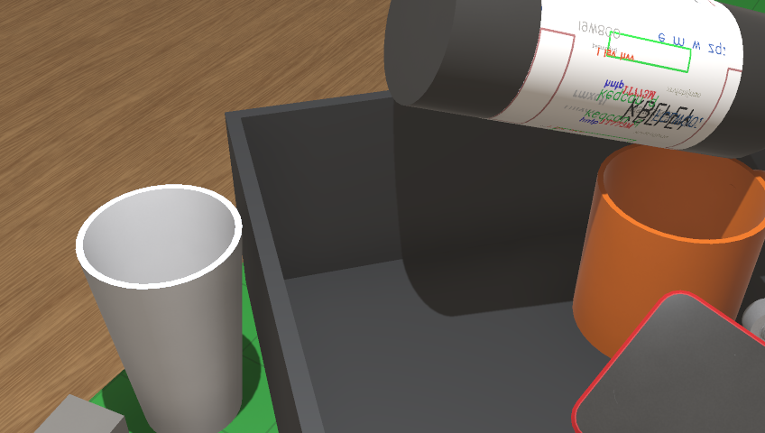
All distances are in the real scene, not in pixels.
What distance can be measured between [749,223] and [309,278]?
0.25 meters

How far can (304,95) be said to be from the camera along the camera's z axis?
8.006 ft

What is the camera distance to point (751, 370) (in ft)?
1.08

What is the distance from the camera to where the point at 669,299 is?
1.142ft

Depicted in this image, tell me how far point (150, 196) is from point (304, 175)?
0.10 m

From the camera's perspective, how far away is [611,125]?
40.9 cm

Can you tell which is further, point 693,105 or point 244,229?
point 244,229

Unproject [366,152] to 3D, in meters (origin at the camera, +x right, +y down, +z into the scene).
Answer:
(-0.009, -0.036, 0.486)

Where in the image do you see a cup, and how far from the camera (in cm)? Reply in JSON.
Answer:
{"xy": [176, 318], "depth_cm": 37.5}

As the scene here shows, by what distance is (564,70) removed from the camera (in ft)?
1.24

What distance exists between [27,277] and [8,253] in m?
0.10

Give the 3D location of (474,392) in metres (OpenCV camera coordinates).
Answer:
(0.048, 0.093, 0.461)

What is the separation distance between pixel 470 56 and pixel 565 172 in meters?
0.19

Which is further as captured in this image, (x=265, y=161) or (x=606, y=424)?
(x=265, y=161)

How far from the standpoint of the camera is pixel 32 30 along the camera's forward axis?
273.7cm

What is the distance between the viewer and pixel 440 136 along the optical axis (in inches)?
19.41

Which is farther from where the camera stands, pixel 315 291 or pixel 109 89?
pixel 109 89

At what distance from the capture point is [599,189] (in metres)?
0.45
